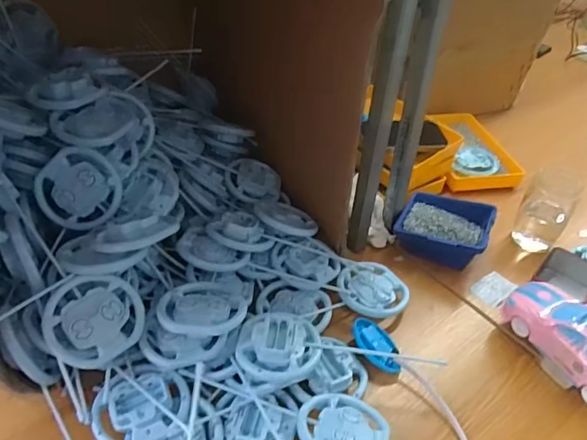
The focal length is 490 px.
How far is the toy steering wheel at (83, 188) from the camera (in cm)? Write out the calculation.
Opposite edges: (34, 188), (122, 188)
Real span ≈ 11.5 cm
Apparent span = 122 − 34 = 88 px
Depth = focal length × real span ÷ apparent span = 490 × 11.5 ÷ 88 = 64.0 cm
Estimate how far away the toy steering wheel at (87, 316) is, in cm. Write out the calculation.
Opposite edges: (41, 320), (145, 320)
Real span ≈ 11.9 cm
Apparent span = 145 − 41 = 104 px
Depth = focal length × real span ÷ apparent span = 490 × 11.9 ÷ 104 = 56.1 cm
